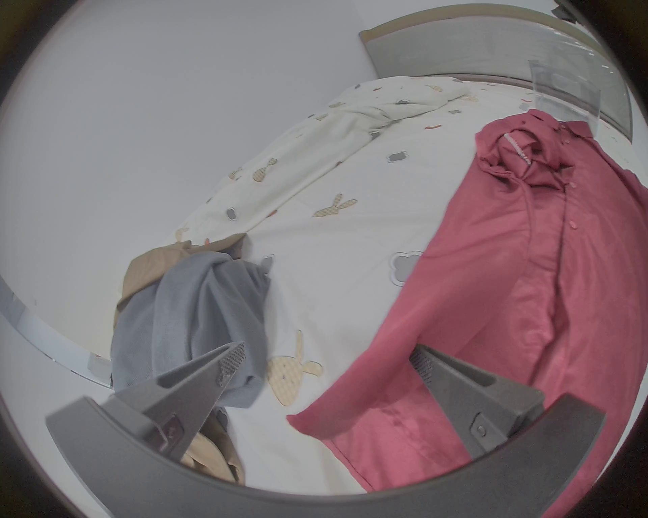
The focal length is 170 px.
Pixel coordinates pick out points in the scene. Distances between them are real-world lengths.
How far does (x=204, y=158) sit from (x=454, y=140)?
3.015 ft

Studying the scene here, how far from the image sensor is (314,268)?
24.1cm

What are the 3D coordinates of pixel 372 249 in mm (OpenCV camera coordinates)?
(60, -13, 214)

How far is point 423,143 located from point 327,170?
0.224m

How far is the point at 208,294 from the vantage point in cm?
17.6

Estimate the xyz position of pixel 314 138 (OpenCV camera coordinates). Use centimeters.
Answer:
(-2.4, -31.2, 39.4)

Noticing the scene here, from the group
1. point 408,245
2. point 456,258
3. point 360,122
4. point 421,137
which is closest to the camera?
point 456,258

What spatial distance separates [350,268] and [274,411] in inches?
7.48

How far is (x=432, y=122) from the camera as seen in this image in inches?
12.61

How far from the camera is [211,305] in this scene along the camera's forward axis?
0.174 meters

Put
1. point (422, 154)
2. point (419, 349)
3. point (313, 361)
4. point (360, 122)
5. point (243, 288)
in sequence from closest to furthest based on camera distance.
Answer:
1. point (419, 349)
2. point (313, 361)
3. point (243, 288)
4. point (422, 154)
5. point (360, 122)

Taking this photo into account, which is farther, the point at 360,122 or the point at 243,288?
the point at 360,122

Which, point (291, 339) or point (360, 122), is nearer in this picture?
point (291, 339)

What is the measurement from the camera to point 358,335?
0.163 m

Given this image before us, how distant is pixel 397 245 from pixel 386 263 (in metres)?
0.027

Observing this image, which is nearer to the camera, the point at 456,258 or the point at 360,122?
the point at 456,258

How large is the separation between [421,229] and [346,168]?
0.832ft

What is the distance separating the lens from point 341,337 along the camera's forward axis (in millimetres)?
170

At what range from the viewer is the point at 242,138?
0.667 meters

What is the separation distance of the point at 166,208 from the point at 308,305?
0.910m

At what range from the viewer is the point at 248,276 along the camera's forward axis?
0.249 m

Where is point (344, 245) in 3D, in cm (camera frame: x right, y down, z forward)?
(2.8, -2.0, 23.9)

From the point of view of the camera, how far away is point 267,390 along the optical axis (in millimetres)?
171
